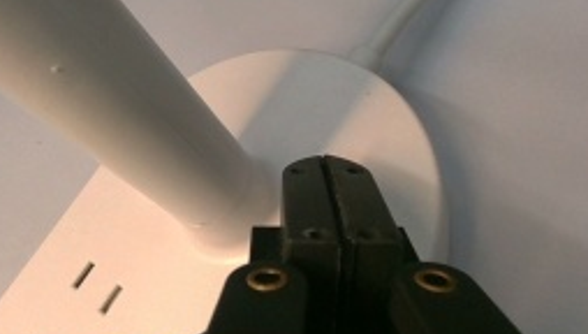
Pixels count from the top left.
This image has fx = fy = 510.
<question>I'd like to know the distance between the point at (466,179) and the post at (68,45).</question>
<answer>about 113 millimetres</answer>
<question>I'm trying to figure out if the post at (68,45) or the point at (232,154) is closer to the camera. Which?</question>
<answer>the post at (68,45)</answer>
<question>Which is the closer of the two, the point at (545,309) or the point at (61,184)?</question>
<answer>the point at (545,309)</answer>
